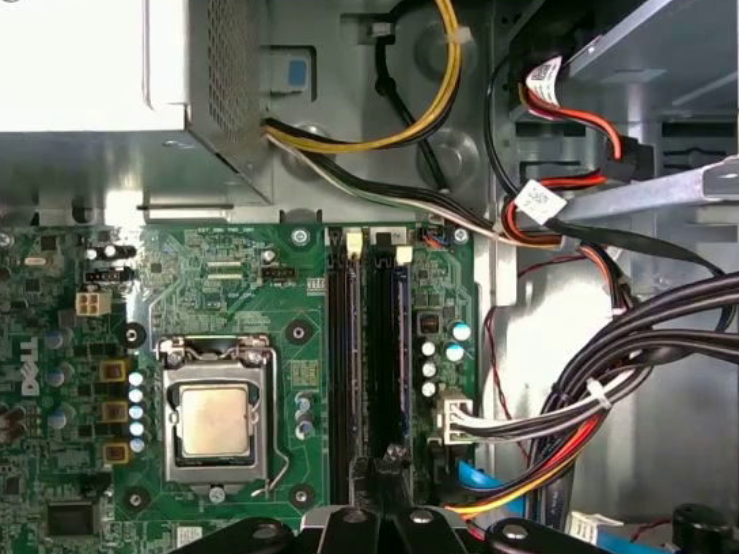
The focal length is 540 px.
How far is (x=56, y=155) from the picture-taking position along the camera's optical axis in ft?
0.40

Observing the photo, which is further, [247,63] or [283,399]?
[283,399]

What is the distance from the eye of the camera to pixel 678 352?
0.615 feet

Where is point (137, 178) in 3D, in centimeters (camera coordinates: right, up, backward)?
(-7.1, 3.0, -16.1)

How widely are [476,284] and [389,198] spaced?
0.192 ft

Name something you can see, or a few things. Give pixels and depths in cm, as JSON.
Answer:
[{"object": "green motherboard", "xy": [226, 289], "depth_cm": 24.0}, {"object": "processor socket", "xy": [213, 417], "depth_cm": 23.6}]

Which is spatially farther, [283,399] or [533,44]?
[283,399]

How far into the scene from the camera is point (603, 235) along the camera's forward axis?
18.5 cm

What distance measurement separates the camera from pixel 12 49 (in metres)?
0.10

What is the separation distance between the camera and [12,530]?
0.773 feet

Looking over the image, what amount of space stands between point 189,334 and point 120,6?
0.17 metres

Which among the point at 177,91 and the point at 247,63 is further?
the point at 247,63

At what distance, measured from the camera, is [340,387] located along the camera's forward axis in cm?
24.1

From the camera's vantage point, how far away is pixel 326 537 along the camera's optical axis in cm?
9.6

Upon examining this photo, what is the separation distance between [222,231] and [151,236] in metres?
0.03

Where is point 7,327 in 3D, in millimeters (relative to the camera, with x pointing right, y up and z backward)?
(-163, -23, -233)

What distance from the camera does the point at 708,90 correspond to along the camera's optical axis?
20.8 centimetres

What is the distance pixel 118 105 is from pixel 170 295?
0.499 feet
